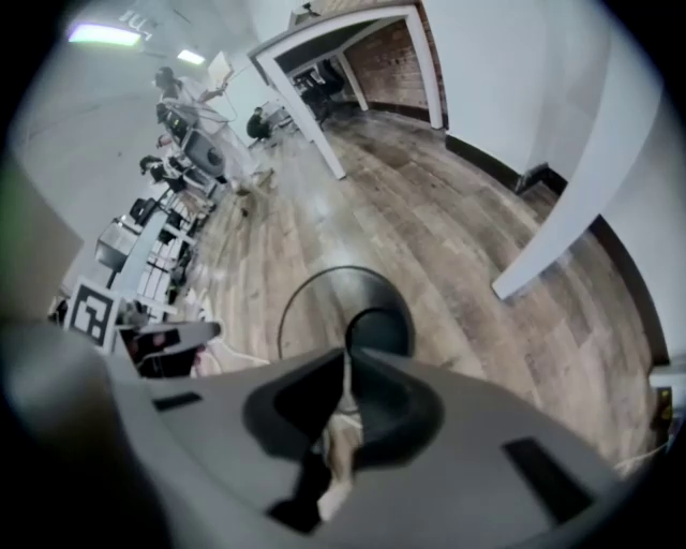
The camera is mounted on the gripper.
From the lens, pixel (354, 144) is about 1.018m away.
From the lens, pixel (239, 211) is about 1.448m away.
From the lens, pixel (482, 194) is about 0.467m away.
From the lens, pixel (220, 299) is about 0.918m away.
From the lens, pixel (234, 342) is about 0.696m away.
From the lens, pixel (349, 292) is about 0.548m away.
